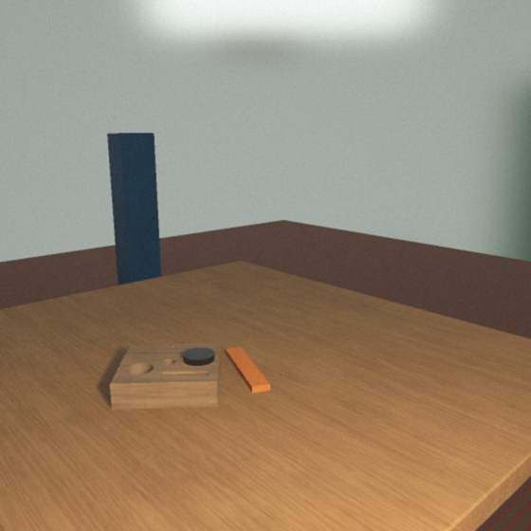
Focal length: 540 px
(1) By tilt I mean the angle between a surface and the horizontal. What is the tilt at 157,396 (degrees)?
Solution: ~90 deg
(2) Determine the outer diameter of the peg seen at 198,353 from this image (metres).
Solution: ~0.04 meters
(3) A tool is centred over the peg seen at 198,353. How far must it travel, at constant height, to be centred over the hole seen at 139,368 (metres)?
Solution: ~0.07 meters
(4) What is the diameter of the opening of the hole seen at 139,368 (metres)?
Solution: ~0.03 meters
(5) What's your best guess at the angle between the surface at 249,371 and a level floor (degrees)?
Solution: ~0 deg
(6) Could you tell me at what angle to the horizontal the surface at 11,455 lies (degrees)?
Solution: ~0 deg
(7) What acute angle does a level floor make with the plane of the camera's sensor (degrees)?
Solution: ~76 deg
